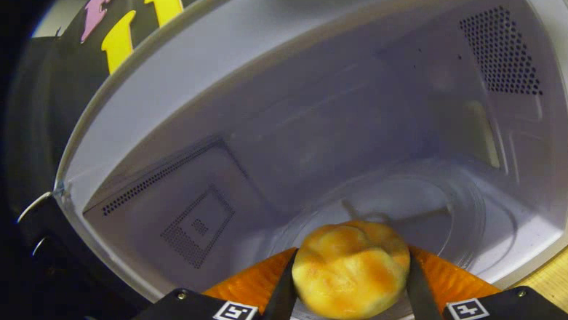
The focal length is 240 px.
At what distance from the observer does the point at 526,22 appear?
43 millimetres

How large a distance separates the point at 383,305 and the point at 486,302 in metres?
0.053

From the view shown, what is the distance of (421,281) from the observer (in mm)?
84

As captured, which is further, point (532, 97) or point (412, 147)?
point (412, 147)

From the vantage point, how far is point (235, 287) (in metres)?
0.098

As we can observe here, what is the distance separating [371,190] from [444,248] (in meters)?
0.133

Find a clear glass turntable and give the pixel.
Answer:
[448,212]

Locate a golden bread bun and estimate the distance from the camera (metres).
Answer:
(350, 270), 0.099 metres

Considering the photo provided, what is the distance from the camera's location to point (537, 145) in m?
0.076

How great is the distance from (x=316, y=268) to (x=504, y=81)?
0.162 metres

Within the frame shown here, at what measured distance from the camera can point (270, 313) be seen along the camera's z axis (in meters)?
0.076

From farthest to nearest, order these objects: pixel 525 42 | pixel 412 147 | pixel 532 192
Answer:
pixel 412 147 > pixel 532 192 > pixel 525 42

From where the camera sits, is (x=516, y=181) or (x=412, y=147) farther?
(x=412, y=147)

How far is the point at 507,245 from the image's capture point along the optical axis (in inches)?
3.56

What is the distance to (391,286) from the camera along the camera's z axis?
0.298ft

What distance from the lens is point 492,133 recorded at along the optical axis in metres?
0.122

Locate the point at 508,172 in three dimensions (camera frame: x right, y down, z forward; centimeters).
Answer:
(16.0, 1.2, 11.5)

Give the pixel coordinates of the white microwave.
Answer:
(317,67)

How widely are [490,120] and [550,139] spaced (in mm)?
59

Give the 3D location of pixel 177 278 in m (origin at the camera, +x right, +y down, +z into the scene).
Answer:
(-0.104, 0.115, 0.169)
